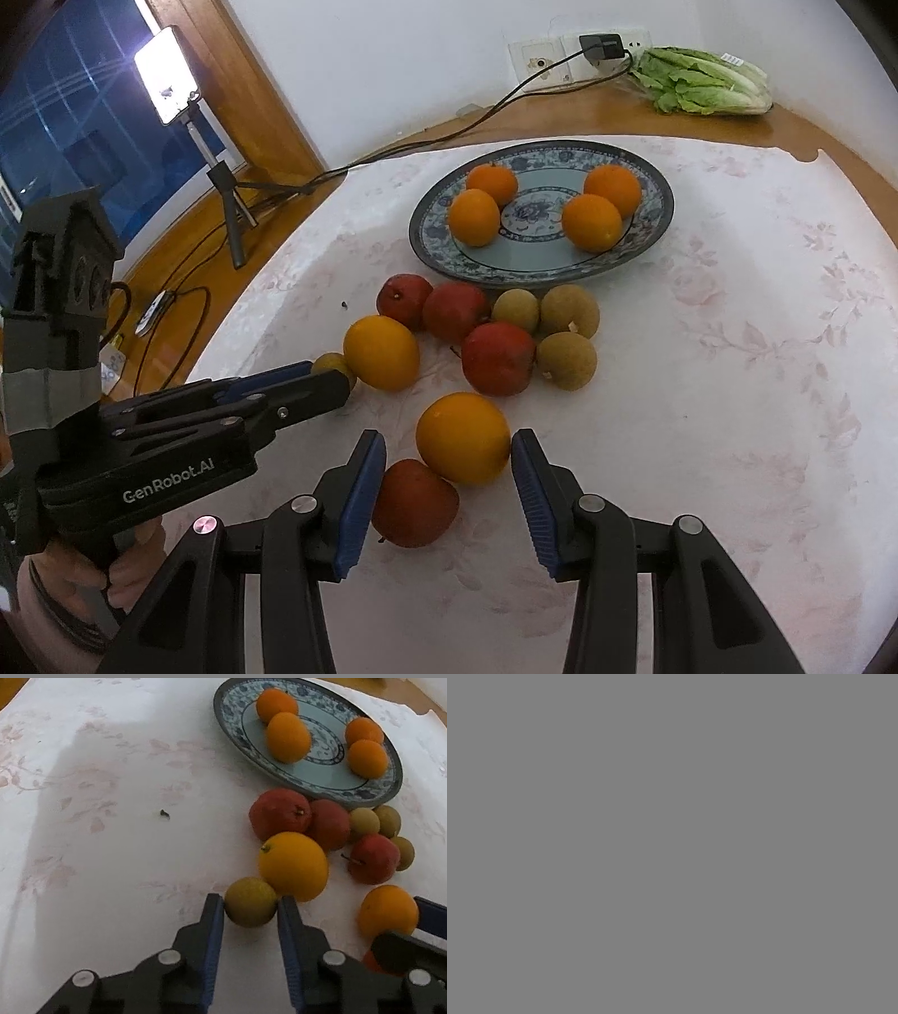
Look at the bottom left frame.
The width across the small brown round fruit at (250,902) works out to 23 mm.
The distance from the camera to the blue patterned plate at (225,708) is 216 mm.
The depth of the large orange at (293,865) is 127 mm.
